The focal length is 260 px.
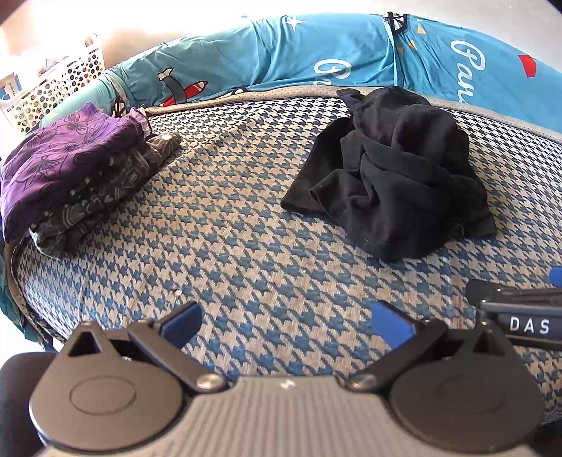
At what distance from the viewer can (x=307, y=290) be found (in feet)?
0.74

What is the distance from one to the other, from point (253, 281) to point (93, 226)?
0.880 feet

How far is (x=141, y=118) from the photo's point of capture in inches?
12.90

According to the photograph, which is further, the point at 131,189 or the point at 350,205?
the point at 131,189

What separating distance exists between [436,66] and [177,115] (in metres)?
0.56

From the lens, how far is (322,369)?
18.2cm

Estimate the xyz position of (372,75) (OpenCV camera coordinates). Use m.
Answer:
(0.165, -0.323, 0.415)

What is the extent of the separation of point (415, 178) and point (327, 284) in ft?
0.40

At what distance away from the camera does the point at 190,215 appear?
0.994ft

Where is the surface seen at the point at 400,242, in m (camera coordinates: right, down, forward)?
(0.098, 0.000, 0.213)

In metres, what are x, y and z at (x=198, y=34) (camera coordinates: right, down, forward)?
(-0.206, -0.481, 0.441)

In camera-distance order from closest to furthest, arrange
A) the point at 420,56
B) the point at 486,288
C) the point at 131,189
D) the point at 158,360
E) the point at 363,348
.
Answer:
1. the point at 158,360
2. the point at 486,288
3. the point at 363,348
4. the point at 131,189
5. the point at 420,56

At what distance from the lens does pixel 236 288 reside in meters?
0.23

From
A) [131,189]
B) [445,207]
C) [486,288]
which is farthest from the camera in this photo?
[131,189]

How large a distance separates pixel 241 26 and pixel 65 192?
18.61 inches

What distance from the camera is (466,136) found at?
233 millimetres

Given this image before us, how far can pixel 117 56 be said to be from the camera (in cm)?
51.5

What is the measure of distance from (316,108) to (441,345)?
43.6 cm

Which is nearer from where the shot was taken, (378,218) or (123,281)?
(378,218)

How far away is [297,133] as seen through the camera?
37.9 centimetres

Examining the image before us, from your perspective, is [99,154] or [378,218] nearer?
[378,218]

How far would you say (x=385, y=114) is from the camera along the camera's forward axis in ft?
0.81

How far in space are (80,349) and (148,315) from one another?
0.18m
